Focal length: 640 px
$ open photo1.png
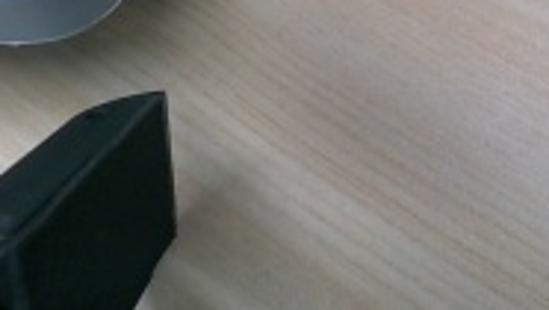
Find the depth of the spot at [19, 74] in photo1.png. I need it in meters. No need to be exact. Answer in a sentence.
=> The range from the camera to the spot at [19, 74] in photo1.png is 0.12 m.
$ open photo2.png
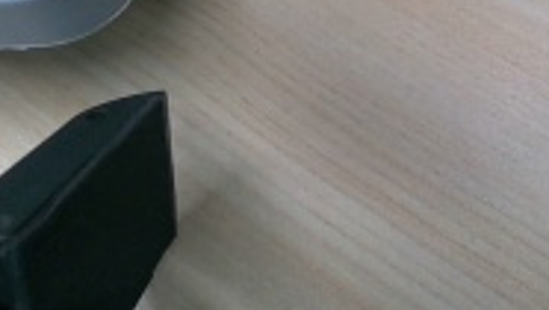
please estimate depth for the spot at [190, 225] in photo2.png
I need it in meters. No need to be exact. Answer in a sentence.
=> From where the picture was taken, the spot at [190, 225] in photo2.png is about 0.11 m away.
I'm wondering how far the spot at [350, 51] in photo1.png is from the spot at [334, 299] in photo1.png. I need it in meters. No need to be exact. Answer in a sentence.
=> The Euclidean distance from the spot at [334, 299] in photo1.png to the spot at [350, 51] in photo1.png measures 0.04 m.
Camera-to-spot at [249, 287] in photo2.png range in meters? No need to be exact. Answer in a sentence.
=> The camera is separated from the spot at [249, 287] in photo2.png by 0.10 m.
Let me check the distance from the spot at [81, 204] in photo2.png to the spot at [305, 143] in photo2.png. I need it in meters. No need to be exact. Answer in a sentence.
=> The direct distance between the spot at [81, 204] in photo2.png and the spot at [305, 143] in photo2.png works out to 0.05 m.
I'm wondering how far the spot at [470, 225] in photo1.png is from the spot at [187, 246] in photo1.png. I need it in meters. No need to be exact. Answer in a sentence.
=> The spot at [187, 246] in photo1.png and the spot at [470, 225] in photo1.png are 0.04 m apart.
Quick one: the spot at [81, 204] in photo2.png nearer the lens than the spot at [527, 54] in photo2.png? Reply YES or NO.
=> YES
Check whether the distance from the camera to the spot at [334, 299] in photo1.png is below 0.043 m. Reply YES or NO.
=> NO
